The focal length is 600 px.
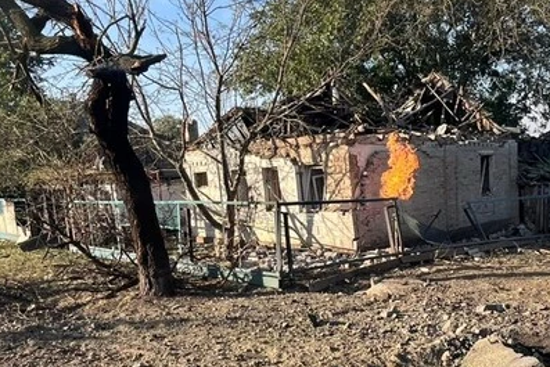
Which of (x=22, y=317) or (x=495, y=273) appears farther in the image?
(x=495, y=273)

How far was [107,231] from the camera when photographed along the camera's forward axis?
39.6ft

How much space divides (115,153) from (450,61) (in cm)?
1610

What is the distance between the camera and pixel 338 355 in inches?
221

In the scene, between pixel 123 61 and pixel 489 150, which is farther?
pixel 489 150

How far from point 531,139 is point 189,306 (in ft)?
55.1

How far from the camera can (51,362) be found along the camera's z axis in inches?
231

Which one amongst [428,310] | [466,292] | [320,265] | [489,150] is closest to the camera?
[428,310]

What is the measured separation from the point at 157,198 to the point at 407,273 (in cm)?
981

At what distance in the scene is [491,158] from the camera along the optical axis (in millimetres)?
16847

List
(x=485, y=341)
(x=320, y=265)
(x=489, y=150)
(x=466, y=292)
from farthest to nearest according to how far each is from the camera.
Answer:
(x=489, y=150)
(x=320, y=265)
(x=466, y=292)
(x=485, y=341)

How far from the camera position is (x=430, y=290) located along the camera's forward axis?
8768mm

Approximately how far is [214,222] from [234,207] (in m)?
1.10

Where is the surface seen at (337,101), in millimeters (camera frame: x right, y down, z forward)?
(1719, -2247, 16125)

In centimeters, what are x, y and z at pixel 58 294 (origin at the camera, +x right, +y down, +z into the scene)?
(-329, 167, 963)

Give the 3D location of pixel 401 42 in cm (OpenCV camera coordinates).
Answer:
(434, -486, 1988)

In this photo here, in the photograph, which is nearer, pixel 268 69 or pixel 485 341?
pixel 485 341

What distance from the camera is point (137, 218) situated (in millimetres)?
8337

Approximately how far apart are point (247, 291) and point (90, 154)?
19.1ft

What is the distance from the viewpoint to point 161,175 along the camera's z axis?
1879 centimetres

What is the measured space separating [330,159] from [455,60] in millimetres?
9404

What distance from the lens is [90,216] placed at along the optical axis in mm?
12173

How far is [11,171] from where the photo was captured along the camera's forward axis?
15874mm
